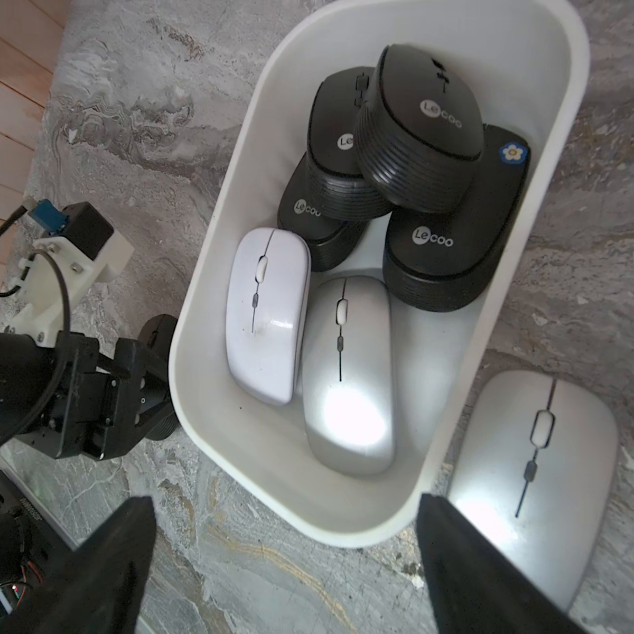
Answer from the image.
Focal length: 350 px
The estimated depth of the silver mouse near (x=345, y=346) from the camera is 0.208 metres.
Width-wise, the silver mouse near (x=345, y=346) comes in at 0.055 metres.
